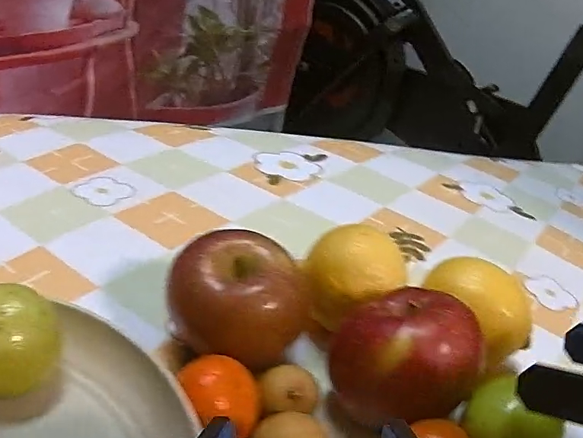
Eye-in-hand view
To reach the pale plate at x=141, y=406, which way would the red apple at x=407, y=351 need to slide across the image, right or left?
left
Given a 2.9 centimetres finger opening, is the red apple too wide? Write 1 for yes and 0 for no.
1
In relation to the yellow-green fruit at x=5, y=330, is the red apple right or left in the image?
right
To reach the yellow-green fruit at x=5, y=330, which vertical direction in the picture must the pale plate at x=141, y=406 travel?
up
